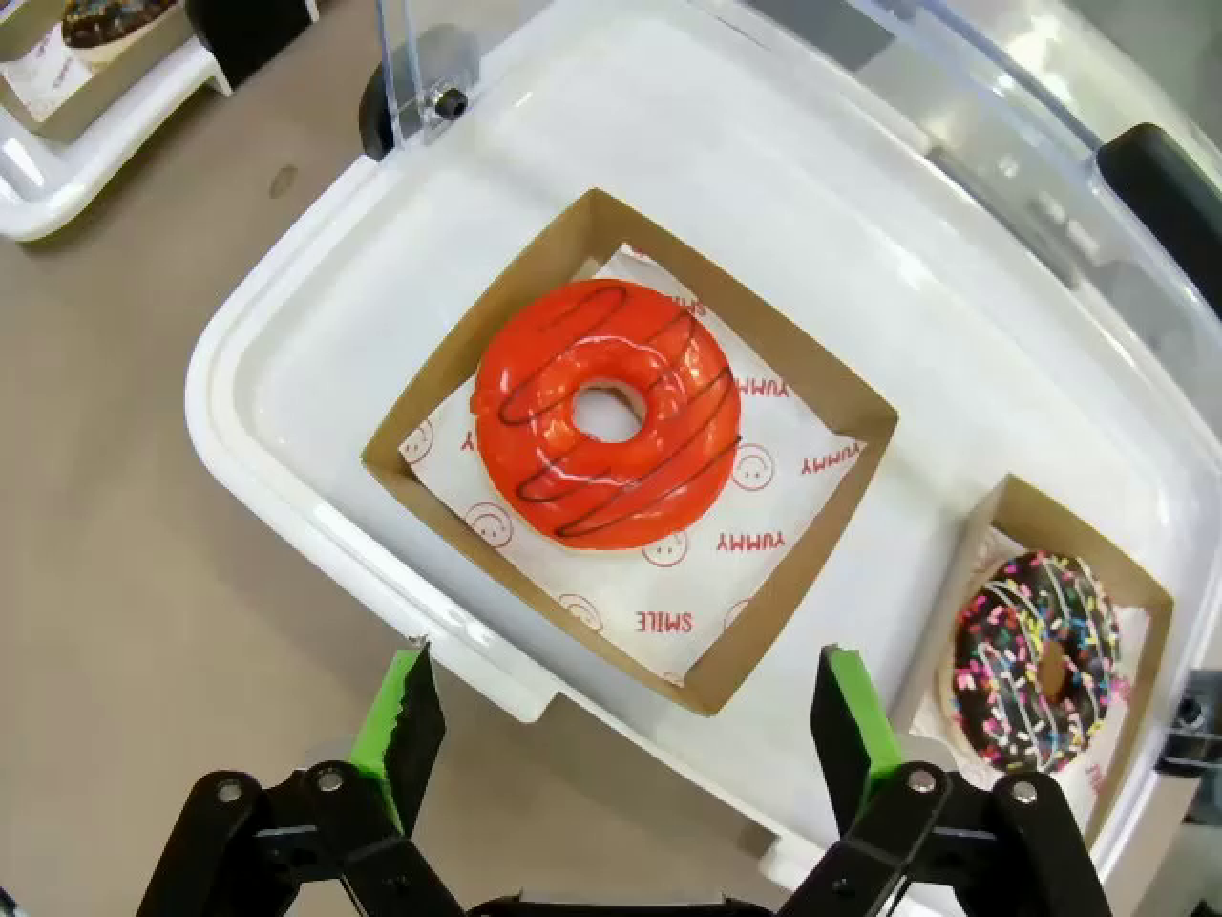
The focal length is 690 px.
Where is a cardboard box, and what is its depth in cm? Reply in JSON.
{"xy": [575, 247], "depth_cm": 24.4}
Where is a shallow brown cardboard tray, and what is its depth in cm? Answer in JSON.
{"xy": [1020, 511], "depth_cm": 24.9}
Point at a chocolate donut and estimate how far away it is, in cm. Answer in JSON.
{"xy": [1037, 635], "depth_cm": 22.3}
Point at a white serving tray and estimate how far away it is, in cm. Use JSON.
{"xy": [652, 104], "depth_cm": 27.5}
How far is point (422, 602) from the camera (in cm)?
21.5
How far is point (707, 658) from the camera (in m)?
0.234
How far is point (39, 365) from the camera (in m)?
0.231
